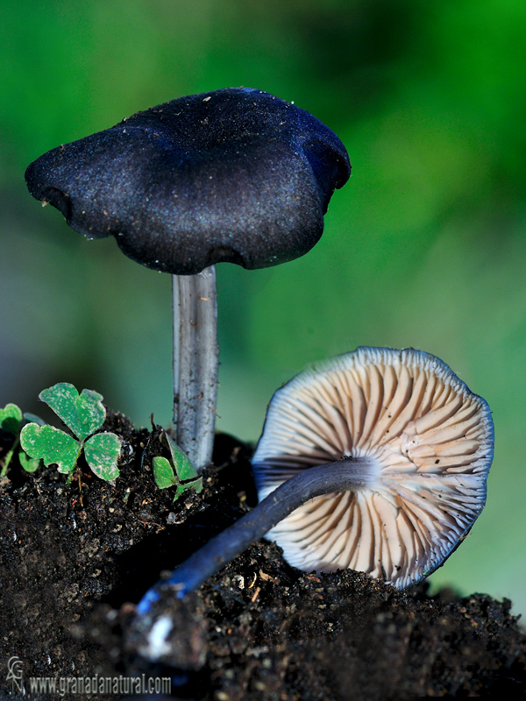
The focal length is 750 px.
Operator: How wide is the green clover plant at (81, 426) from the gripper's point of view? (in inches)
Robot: I'd put it at 0.4 in.
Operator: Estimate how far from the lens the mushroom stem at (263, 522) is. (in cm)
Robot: Roughly 7.0 cm from the viewpoint.
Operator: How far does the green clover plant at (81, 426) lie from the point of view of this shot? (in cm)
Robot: It's roughly 7.8 cm from the lens.
